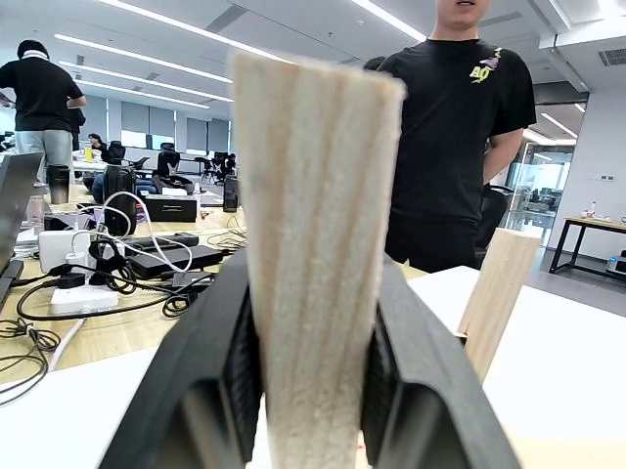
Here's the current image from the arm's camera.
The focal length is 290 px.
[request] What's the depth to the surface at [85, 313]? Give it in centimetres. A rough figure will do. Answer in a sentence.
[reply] In this image, the depth of the surface at [85, 313] is roughly 49 centimetres.
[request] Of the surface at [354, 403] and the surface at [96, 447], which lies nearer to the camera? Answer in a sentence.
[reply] Between the surface at [354, 403] and the surface at [96, 447], the one closer to the camera is the surface at [354, 403].
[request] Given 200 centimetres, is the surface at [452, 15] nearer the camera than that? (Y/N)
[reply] Y
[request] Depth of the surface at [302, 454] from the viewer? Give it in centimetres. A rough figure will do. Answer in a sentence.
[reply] The surface at [302, 454] appears at a camera distance of 8 centimetres.
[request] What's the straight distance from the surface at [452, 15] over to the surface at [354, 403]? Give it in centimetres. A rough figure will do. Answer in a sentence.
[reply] The distance separating the surface at [452, 15] and the surface at [354, 403] is roughly 115 centimetres.
